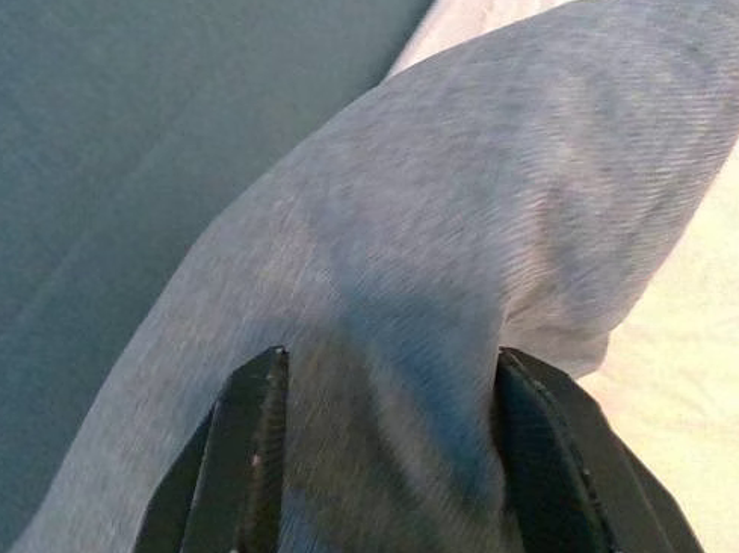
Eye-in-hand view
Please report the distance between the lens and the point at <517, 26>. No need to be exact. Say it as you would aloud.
Fifteen centimetres.
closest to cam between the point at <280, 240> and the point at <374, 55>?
The point at <280, 240>.
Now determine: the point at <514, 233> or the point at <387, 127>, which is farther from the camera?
The point at <387, 127>.
